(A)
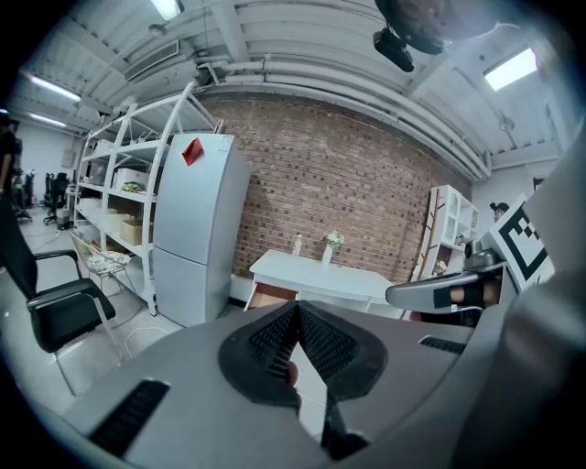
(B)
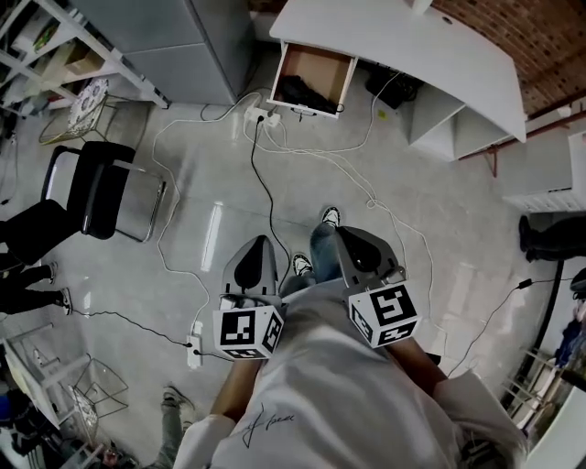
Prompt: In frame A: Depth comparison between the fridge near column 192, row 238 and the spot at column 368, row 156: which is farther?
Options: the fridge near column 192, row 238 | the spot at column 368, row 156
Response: the spot at column 368, row 156

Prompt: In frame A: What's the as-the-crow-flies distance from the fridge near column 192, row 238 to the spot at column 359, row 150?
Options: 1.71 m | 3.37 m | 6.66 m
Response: 1.71 m

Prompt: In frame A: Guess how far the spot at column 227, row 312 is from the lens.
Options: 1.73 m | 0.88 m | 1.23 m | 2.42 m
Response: 1.23 m

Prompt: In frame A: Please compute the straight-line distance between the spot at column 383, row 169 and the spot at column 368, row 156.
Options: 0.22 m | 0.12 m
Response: 0.22 m

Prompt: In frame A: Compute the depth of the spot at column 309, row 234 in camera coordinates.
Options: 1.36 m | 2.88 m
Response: 1.36 m

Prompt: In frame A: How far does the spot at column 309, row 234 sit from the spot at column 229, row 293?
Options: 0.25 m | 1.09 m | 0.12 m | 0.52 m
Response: 1.09 m

